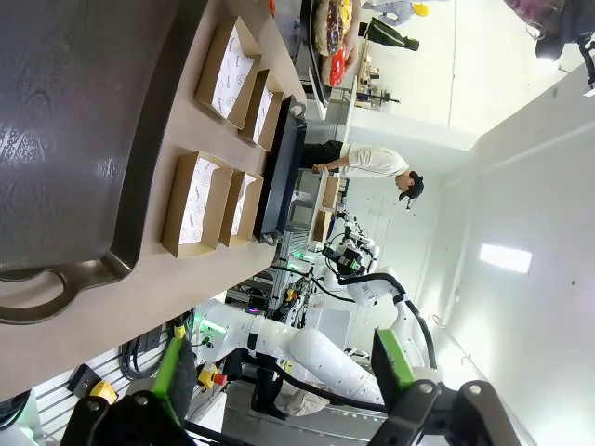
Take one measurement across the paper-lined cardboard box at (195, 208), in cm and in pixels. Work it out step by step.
Physical size ~ 16.2 cm
Edges: (186, 256), (207, 153)
Size in pixels = sqrt((207 - 186)**2 + (256 - 153)**2) = 105 px
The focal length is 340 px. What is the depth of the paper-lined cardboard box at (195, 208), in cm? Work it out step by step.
Depth = focal length * physical size / size in pixels = 340 * 16.2 / 105 = 52.5 cm
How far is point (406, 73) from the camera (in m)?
4.236
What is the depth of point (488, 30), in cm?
362.1
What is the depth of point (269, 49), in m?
0.664
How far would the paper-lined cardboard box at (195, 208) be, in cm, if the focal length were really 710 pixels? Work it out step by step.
Depth = focal length * physical size / size in pixels = 710 * 16.2 / 105 = 109.5 cm
